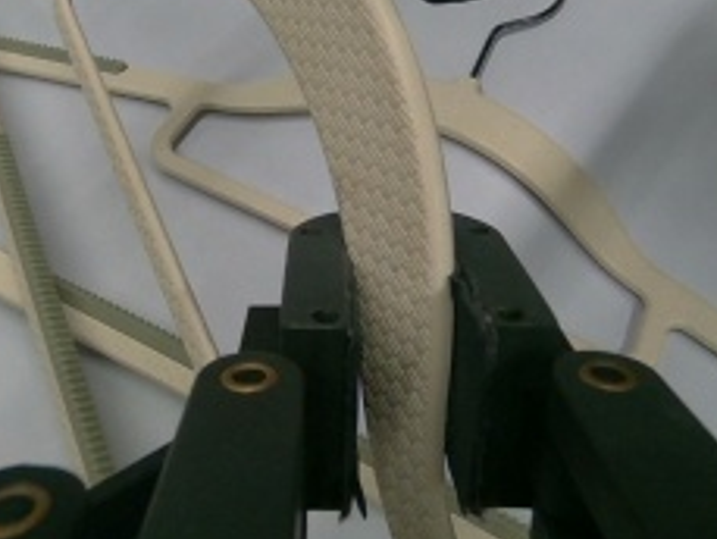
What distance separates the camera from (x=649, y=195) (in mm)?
207

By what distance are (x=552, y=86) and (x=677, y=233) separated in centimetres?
6.2

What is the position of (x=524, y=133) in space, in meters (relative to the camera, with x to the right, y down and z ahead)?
(0.050, -0.042, 0.209)

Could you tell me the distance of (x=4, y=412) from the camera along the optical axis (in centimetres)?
16.6

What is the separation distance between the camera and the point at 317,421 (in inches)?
2.84

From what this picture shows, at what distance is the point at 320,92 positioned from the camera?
0.291 ft

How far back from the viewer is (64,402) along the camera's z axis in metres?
0.165

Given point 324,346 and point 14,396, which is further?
point 14,396

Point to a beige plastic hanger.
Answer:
(361, 92)

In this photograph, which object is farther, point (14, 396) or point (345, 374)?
point (14, 396)

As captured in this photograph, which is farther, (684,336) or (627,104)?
(627,104)

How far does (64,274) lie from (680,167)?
0.608ft

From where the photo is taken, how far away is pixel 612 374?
0.068 m

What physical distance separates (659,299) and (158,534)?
170mm

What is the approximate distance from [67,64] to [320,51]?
0.525 feet

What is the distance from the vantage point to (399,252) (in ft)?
0.260

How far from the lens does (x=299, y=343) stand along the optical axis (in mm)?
70

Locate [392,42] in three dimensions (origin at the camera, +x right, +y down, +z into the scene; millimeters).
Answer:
(4, -28, 83)
